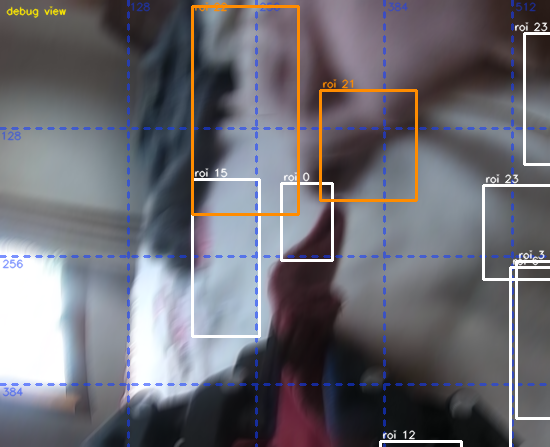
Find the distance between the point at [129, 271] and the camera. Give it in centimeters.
157.5 cm
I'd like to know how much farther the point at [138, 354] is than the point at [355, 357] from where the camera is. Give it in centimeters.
94.3 cm
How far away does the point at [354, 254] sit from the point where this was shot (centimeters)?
17.9 cm
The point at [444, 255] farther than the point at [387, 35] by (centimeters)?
2.7 cm
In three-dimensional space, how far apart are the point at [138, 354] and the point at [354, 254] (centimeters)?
116.4 cm
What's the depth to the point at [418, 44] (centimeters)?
9.0 cm
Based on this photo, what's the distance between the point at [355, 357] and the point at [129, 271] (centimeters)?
175.5 cm
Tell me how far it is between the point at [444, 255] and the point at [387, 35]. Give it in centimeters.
10.6 cm
